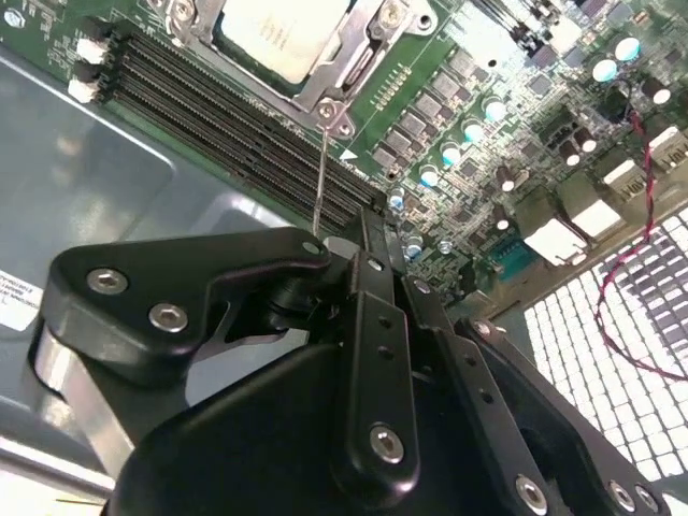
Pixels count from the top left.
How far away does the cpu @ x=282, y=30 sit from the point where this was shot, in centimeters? 16.9 centimeters.
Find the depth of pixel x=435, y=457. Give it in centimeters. Approximately 7.3 centimeters.
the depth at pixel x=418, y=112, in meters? 0.189 meters from the camera.
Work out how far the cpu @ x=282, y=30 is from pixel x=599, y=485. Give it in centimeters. It comes to 17.6 centimeters.
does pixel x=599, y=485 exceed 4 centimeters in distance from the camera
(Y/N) Y
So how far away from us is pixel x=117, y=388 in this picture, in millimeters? Roughly 67 millimeters.
